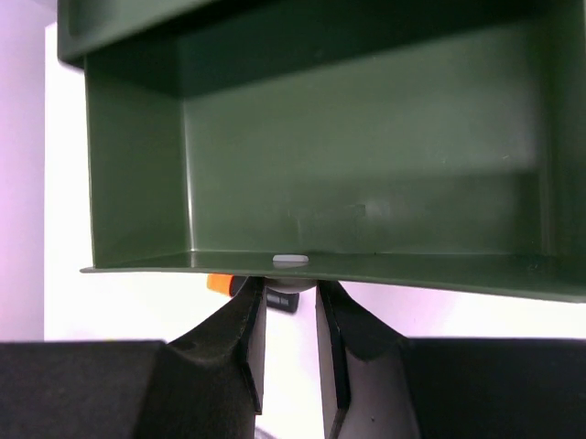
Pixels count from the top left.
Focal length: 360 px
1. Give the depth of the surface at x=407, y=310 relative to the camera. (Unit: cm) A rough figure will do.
30 cm
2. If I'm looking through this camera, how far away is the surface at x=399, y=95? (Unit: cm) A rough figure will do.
15 cm
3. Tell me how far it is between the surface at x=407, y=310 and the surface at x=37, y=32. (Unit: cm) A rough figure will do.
76 cm
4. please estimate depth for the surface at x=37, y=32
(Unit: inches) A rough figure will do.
25 in
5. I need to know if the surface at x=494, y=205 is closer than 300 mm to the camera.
yes
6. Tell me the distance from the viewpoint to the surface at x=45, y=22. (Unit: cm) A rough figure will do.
64 cm
